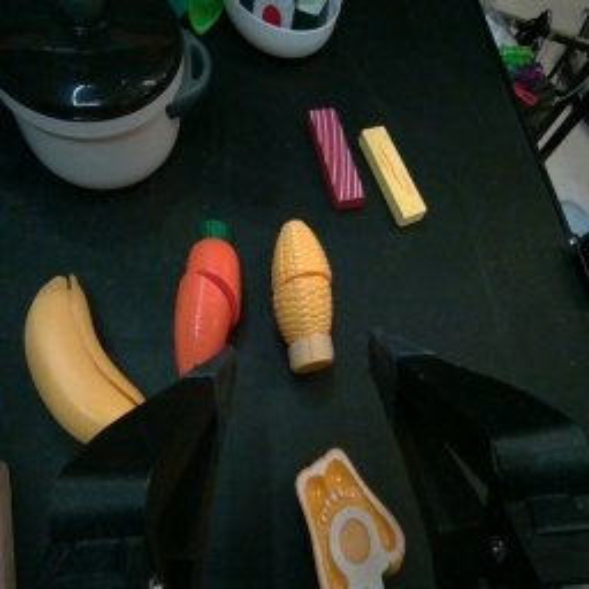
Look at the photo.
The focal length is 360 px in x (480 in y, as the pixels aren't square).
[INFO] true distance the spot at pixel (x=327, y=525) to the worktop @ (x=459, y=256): 206 mm
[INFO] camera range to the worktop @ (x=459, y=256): 309 mm
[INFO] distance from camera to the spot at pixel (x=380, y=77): 370 mm
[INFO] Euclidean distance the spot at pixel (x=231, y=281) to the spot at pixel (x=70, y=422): 101 mm
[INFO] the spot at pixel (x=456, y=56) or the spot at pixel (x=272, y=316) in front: The spot at pixel (x=272, y=316)
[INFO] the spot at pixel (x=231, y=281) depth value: 220 mm
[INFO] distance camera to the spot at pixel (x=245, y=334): 243 mm
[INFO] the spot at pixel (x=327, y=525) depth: 195 mm
